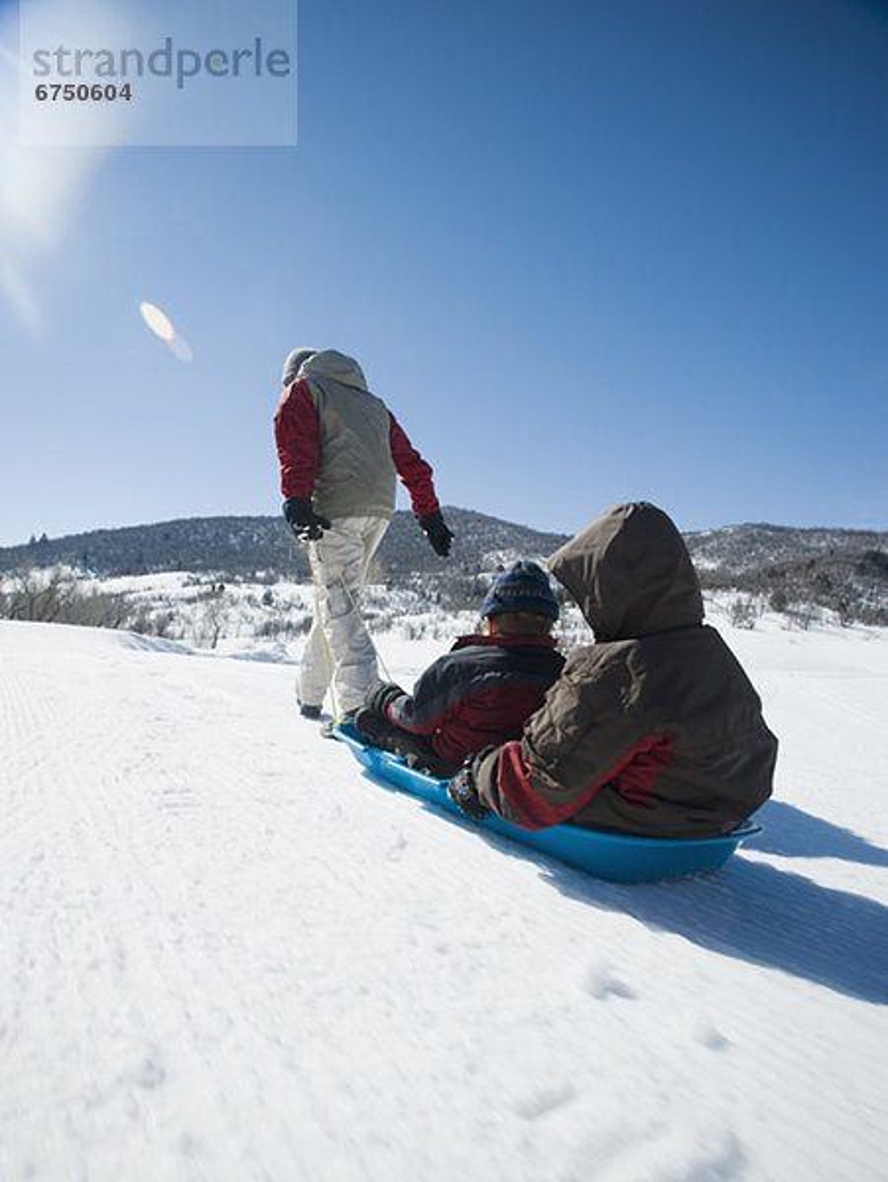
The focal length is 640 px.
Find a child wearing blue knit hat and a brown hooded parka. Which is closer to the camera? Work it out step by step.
Child wearing blue knit hat: pixel (475, 680), depth ≈ 192.0 cm
Brown hooded parka: pixel (636, 700), depth ≈ 140.8 cm
Comparison: 140.8 < 192.0
Closer: brown hooded parka
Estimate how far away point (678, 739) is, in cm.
141.8
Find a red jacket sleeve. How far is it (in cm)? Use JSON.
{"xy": [298, 440], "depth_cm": 285.9}
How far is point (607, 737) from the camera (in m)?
1.421
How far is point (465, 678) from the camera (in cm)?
194.1
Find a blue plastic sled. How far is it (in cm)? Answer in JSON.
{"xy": [568, 838], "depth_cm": 154.3}
